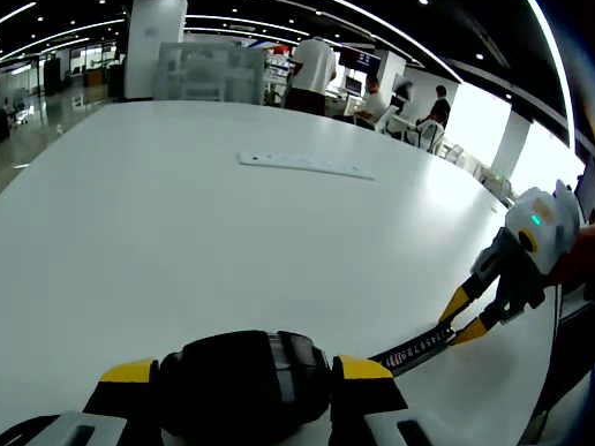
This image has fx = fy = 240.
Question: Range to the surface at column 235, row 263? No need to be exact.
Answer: Roughly 22 centimeters.

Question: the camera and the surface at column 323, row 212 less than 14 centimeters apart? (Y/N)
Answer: N.

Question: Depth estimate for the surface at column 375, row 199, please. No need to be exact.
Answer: Roughly 44 centimeters.

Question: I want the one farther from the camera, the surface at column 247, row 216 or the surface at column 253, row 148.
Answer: The surface at column 253, row 148.

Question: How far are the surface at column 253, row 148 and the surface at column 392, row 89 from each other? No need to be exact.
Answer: Roughly 434 centimeters.

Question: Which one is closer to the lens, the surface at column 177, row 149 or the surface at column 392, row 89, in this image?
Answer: The surface at column 177, row 149.

